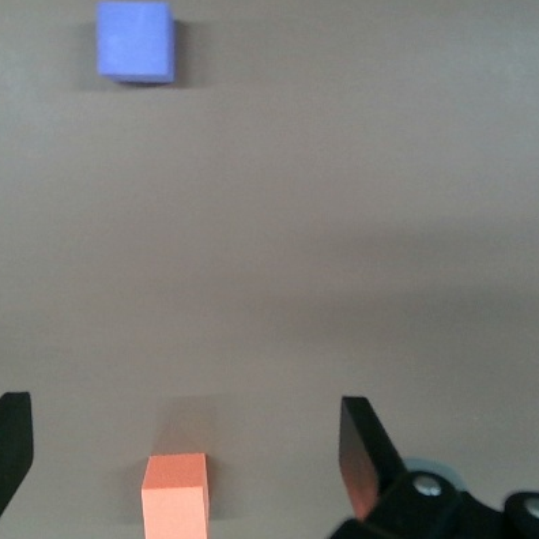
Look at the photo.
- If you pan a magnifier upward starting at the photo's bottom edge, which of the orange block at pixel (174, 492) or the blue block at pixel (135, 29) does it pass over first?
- The orange block
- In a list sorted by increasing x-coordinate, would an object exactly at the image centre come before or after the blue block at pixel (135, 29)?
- After
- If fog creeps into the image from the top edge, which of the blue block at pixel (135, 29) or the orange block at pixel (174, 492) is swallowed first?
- The blue block
